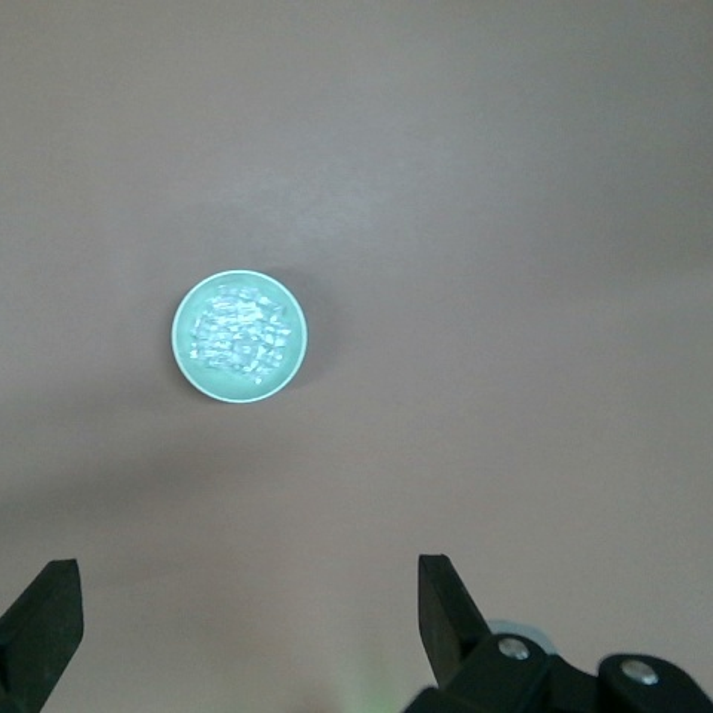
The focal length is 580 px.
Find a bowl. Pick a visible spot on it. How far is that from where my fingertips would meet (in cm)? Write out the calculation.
Where the fingertips would meet: at (250, 568), depth ≈ 16.4 cm
Bowl: at (241, 330), depth ≈ 59.8 cm
Forward = object depth − fingertip depth = 59.8 − 16.4 = 43.4 cm
Right of the fingertips ≈ -3.8 cm
Down from the fingertips ≈ -8.9 cm
Straight-line distance = √(forward² + right² + down²) = √(43.4² + (-3.8)² + (-8.9)²) = 44.5 cm
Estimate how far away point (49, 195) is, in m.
0.59
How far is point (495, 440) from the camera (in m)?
0.67
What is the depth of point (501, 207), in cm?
62.9
